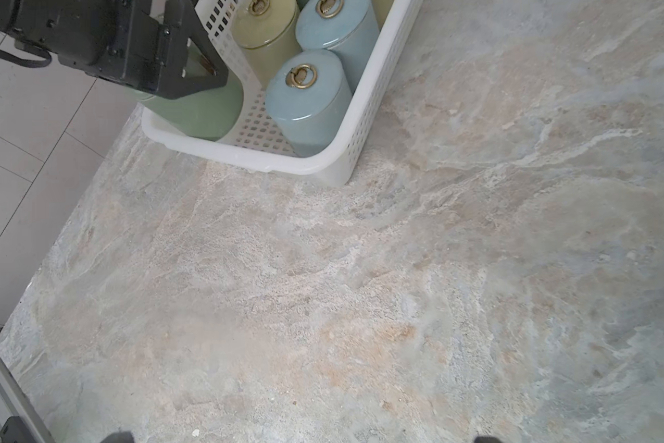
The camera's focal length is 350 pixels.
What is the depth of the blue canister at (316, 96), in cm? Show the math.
True size ≈ 7.4 cm
Edge pixels: (277, 124), (344, 77)
Apparent size = √((344 − 277)² + (124 − 77)²) = 82 px
Distance = focal length × true size / apparent size = 350 × 7.4 / 82 = 31.6 cm
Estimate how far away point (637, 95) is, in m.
0.303
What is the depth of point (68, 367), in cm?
49.2
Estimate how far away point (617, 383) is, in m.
0.249
